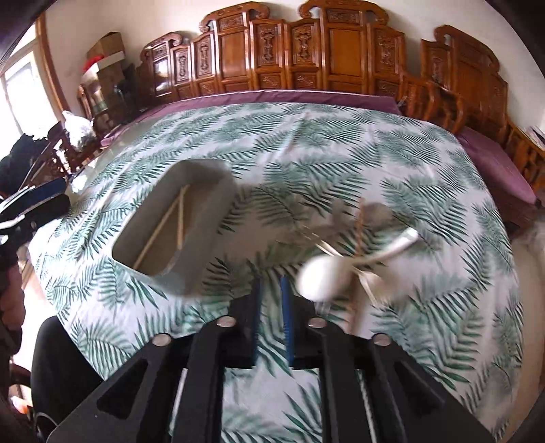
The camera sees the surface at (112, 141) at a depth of 713 millimeters.
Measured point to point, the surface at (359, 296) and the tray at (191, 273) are 200 millimeters apart.
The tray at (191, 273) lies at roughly 240 millimeters from the camera.
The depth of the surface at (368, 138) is 412 millimeters.
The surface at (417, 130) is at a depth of 439 millimeters.
